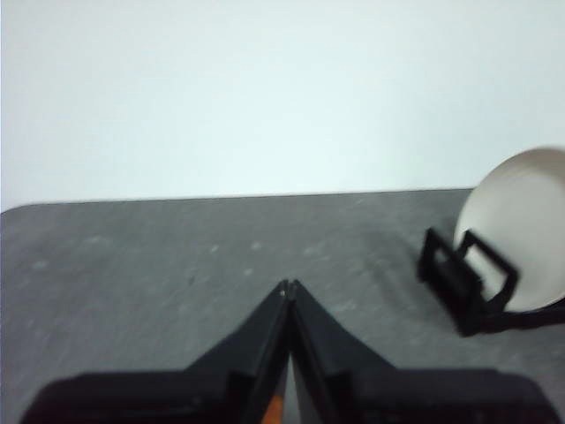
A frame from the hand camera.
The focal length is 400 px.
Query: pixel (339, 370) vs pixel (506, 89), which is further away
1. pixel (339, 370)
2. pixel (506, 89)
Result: 2
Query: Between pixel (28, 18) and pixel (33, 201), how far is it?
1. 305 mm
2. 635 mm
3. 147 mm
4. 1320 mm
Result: 1
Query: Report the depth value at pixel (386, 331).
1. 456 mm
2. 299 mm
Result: 1
